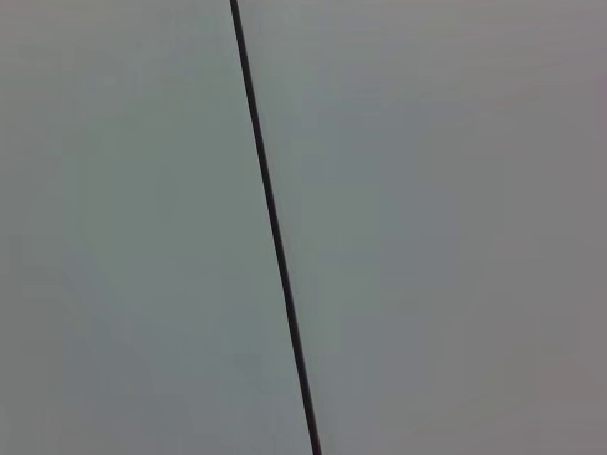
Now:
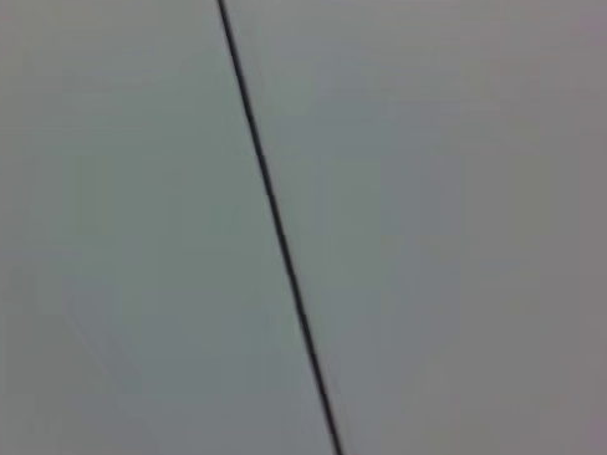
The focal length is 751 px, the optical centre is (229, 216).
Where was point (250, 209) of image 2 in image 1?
[248, 208]
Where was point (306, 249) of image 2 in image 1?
[301, 252]
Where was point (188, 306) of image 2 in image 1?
[177, 300]
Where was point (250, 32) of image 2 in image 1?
[260, 34]
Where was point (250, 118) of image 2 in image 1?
[254, 118]
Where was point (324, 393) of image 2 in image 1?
[309, 400]
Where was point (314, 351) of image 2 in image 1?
[302, 356]
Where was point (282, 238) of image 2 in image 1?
[278, 239]
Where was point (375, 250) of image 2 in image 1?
[370, 259]
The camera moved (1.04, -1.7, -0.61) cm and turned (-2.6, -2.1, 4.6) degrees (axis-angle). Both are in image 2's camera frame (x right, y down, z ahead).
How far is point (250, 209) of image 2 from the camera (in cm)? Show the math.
In image 1: (248, 208)
Lens distortion: small
Without the rotation = (248, 208) rotated by (2.6, 2.1, -4.6) degrees = (274, 171)
Parallax in y = 171 - 209 = -38 px
Pixels from centre = 171 - 216 = -45 px
Depth = (focal length * move down - pixels from centre * move ahead) / parallax = (751 * (-1.7) - (-45) * (-0.61)) / (-38) = (-1276.7 - 27.45) / (-38) = -1304.15 / (-38) = 34.3 cm
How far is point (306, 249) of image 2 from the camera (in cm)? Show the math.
In image 1: (301, 252)
Lens distortion: small
Without the rotation = (301, 252) rotated by (2.6, 2.1, -4.6) degrees = (330, 211)
Parallax in y = 211 - 249 = -38 px
Pixels from centre = 211 - 216 = -5 px
Depth = (focal length * move down - pixels from centre * move ahead) / parallax = (751 * (-1.7) - (-5) * (-0.61)) / (-38) = (-1276.7 - 3.05) / (-38) = -1279.75 / (-38) = 33.7 cm
